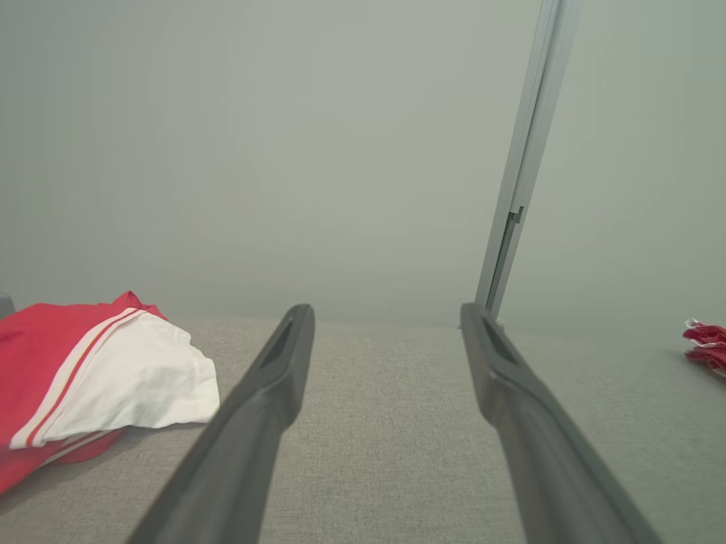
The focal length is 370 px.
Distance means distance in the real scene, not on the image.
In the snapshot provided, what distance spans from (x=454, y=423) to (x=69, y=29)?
79.1 cm

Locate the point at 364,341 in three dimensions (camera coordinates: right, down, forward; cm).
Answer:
(0.3, 8.3, 44.5)

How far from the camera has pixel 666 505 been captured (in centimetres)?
23.6

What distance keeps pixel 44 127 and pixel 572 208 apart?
0.96 meters

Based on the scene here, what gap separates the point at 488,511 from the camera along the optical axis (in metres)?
0.23

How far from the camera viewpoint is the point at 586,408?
336 millimetres

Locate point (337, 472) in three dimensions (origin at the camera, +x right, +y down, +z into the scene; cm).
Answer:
(-1.8, 14.2, 25.7)

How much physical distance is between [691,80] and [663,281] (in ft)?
1.36

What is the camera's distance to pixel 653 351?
480 mm

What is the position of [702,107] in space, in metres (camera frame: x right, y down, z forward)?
(0.658, -0.322, 0.654)

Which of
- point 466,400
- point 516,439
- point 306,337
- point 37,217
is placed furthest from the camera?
point 37,217

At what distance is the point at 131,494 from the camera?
235 mm

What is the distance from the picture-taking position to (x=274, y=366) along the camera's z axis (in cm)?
8.2

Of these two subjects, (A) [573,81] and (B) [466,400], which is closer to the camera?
(B) [466,400]

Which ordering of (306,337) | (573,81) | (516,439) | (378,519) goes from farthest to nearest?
(573,81)
(378,519)
(306,337)
(516,439)

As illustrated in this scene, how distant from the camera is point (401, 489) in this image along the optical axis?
0.801ft

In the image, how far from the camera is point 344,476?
253 mm

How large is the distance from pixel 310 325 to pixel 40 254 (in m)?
0.86

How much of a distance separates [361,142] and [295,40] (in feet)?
0.61

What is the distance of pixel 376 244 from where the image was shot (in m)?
0.74

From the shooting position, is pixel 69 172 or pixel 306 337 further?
pixel 69 172

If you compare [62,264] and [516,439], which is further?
[62,264]

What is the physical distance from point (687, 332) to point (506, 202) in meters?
0.38
